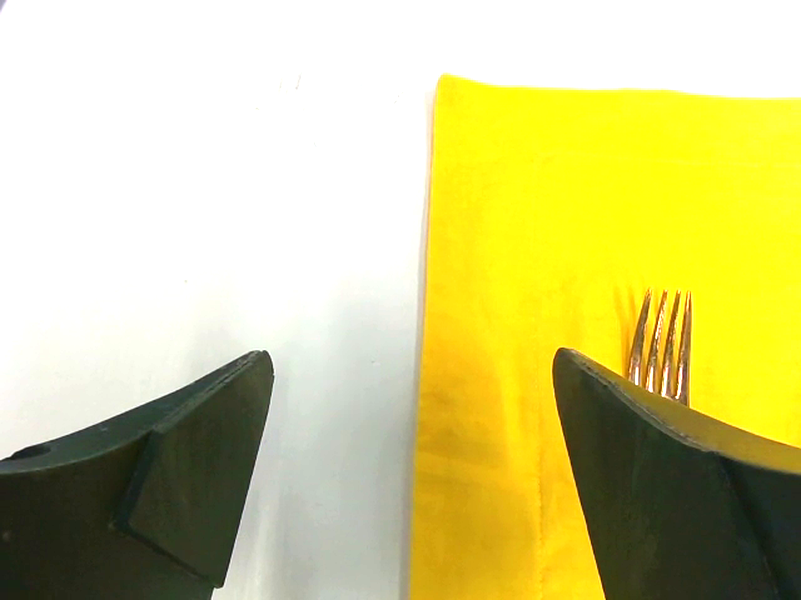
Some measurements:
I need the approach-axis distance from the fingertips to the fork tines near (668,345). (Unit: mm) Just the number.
27
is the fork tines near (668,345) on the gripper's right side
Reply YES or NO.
YES
